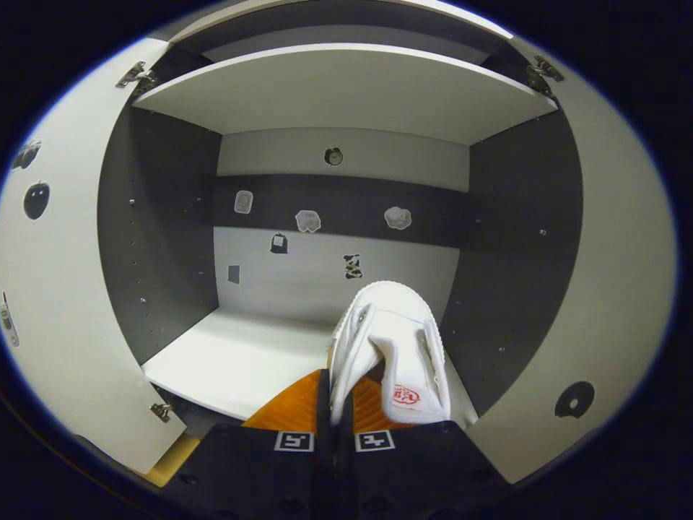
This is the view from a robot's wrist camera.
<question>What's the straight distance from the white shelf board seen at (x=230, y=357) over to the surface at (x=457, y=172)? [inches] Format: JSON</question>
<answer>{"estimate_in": 21.6}</answer>
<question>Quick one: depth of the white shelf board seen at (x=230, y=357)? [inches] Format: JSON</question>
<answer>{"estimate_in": 12.3}</answer>
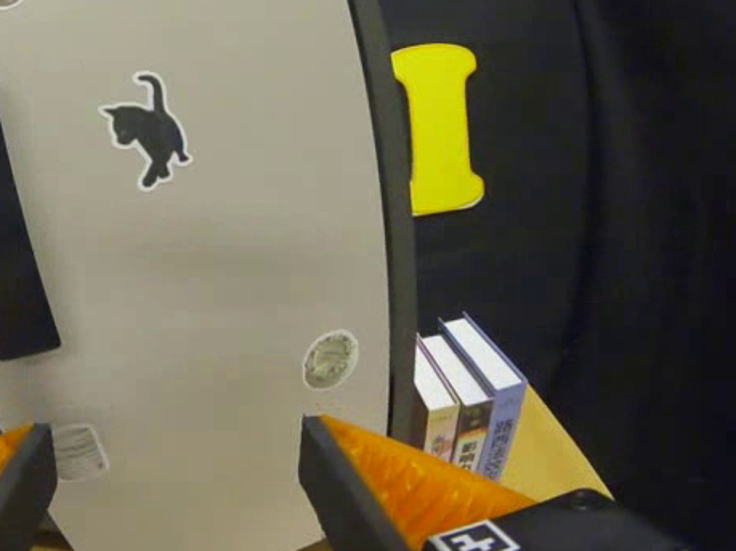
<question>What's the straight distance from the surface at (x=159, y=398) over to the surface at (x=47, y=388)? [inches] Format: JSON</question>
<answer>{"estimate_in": 2.6}</answer>
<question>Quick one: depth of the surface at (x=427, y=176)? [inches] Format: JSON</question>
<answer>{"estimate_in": 30.8}</answer>
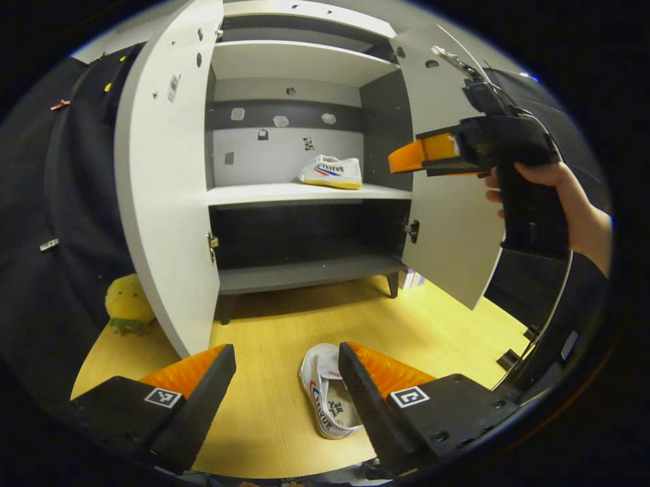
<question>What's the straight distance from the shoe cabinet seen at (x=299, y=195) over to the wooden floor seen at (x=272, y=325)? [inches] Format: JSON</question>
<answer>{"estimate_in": 13.5}</answer>
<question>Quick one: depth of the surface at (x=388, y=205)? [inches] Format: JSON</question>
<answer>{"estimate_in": 23.8}</answer>
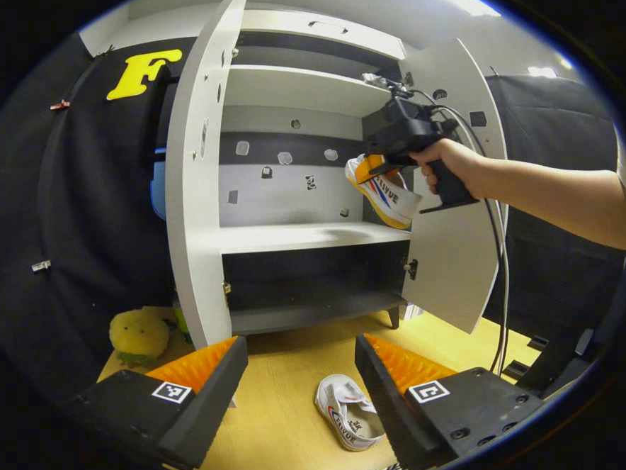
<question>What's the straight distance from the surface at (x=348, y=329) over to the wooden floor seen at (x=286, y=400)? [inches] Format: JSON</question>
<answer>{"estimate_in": 13.0}</answer>
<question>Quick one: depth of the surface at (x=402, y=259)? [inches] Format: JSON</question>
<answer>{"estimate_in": 23.5}</answer>
